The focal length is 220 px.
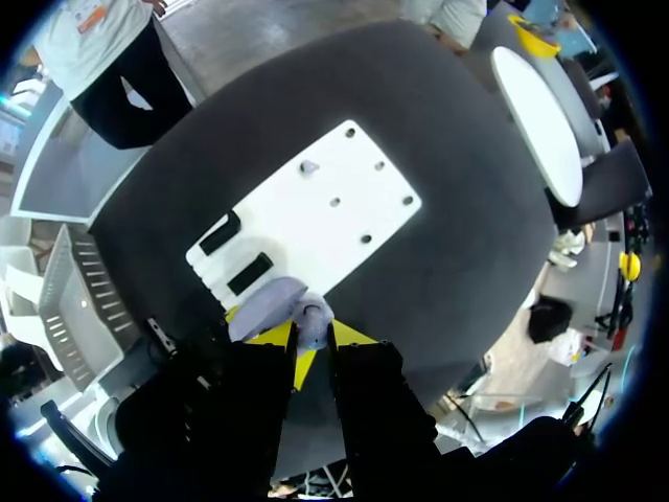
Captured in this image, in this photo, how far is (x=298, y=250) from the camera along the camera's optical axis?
0.883ft

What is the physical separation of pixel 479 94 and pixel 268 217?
1.595ft

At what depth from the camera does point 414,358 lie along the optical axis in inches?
11.29

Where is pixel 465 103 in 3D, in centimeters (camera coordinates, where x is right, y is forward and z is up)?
(27.6, 29.1, 27.0)

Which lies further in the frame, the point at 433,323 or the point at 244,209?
the point at 433,323

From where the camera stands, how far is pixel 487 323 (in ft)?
0.97

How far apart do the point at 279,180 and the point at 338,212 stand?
0.08m

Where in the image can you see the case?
[279,306]

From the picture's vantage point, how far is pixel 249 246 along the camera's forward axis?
0.26 metres

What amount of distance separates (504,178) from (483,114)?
13.6cm

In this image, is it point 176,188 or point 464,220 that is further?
point 464,220

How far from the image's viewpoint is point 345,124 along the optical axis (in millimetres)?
276

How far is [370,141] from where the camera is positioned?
0.28 metres

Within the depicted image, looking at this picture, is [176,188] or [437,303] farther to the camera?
[437,303]

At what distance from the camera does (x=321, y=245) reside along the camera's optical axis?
27.1 centimetres

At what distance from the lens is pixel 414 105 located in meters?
0.29

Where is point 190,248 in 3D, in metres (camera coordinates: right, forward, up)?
(-0.175, 0.260, -0.006)

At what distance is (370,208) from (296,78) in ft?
0.78
